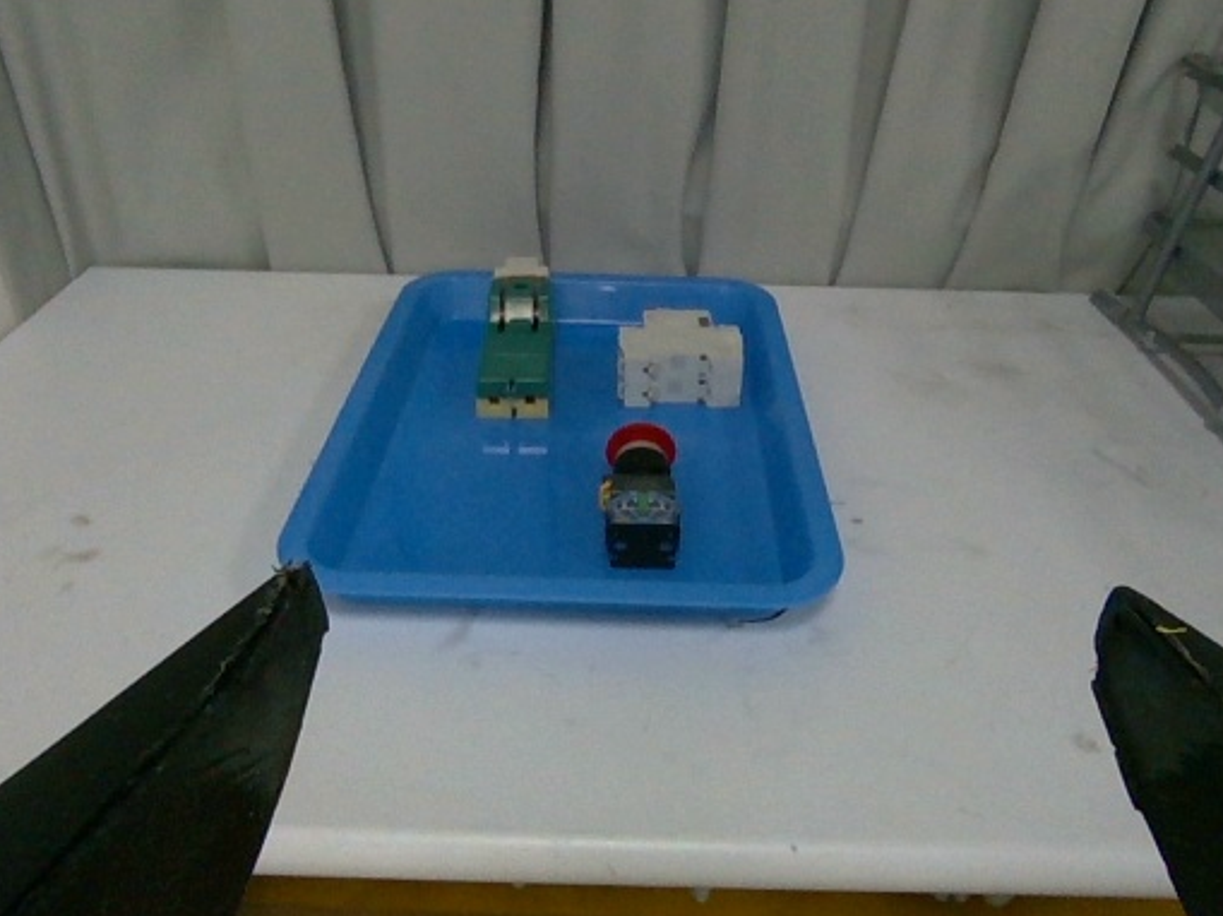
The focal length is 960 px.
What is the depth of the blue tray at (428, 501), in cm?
52.1
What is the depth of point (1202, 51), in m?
0.64
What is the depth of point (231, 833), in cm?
8.3
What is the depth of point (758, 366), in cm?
61.4
